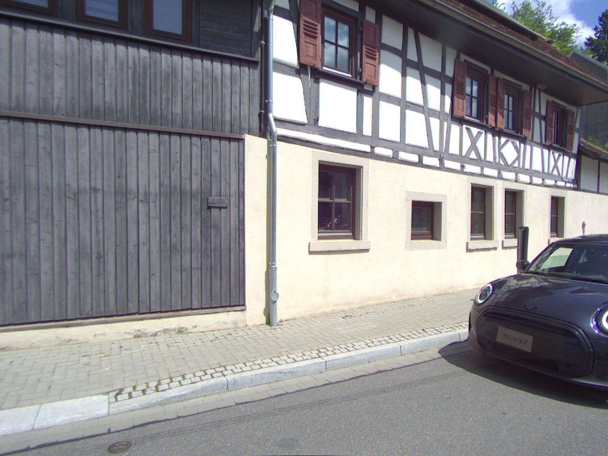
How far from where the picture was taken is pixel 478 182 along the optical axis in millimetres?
8535

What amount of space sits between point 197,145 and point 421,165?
4.48 meters

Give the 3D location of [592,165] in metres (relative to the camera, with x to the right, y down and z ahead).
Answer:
(10.27, -2.15, 13.32)

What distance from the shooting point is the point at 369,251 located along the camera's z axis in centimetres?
650

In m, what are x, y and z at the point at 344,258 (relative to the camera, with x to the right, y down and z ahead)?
(0.67, 0.49, 6.18)

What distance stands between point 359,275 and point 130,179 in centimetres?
380

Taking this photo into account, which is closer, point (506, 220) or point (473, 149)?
point (473, 149)

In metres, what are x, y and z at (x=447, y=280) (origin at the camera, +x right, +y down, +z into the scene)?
(2.97, 1.05, 7.72)

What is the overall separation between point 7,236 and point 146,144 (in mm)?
1762

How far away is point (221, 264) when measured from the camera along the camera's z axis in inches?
197

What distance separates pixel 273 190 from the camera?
537cm

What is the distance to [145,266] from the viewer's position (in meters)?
4.65

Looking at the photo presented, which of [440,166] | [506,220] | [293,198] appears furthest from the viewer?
[506,220]

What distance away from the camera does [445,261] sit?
7.71 metres

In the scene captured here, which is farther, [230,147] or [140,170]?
[230,147]

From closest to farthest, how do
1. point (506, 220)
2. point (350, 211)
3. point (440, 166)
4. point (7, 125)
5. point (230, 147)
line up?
point (7, 125), point (230, 147), point (350, 211), point (440, 166), point (506, 220)

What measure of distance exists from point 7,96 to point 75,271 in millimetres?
2010

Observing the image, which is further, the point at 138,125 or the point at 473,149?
the point at 473,149

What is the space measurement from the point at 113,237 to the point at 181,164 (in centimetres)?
118

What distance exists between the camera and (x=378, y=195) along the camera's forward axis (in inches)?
259

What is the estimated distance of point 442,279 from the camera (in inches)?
301

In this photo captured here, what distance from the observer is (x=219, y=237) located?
5041mm

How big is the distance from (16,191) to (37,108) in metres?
0.95
